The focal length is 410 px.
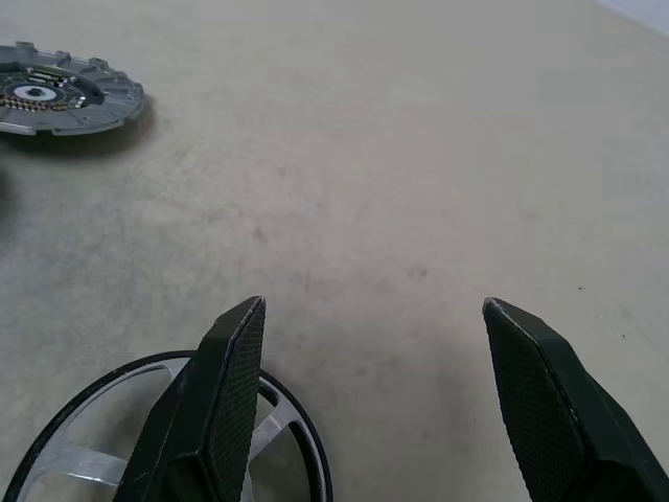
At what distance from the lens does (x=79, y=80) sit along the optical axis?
0.19 metres

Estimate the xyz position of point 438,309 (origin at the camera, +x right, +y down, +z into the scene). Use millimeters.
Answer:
(42, 23, 162)

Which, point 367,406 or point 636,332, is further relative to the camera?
point 636,332

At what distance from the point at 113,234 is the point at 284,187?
0.07 meters

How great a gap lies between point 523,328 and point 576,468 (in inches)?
1.08

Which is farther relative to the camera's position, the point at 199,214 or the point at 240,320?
the point at 199,214

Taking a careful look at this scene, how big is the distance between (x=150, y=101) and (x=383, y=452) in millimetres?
190

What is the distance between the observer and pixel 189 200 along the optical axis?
0.17 m

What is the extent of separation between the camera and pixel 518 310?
0.311 ft

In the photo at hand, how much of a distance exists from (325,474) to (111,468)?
51 millimetres

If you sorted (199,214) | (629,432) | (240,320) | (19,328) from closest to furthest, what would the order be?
(629,432), (240,320), (19,328), (199,214)

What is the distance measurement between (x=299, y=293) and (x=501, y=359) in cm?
7.9

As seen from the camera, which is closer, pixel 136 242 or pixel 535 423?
pixel 535 423

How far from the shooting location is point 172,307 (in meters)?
0.14

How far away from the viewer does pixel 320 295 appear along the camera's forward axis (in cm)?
15.5

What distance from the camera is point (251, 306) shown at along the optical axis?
9.6 cm

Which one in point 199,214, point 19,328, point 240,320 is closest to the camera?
point 240,320

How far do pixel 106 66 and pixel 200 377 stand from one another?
0.19m

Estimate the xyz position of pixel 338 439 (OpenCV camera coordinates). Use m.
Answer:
(0.002, 0.055, 0.120)

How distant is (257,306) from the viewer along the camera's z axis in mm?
98

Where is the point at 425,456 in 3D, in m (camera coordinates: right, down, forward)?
(0.028, 0.061, 0.121)

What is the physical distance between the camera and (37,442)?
89mm

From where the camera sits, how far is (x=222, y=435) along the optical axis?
0.228 feet
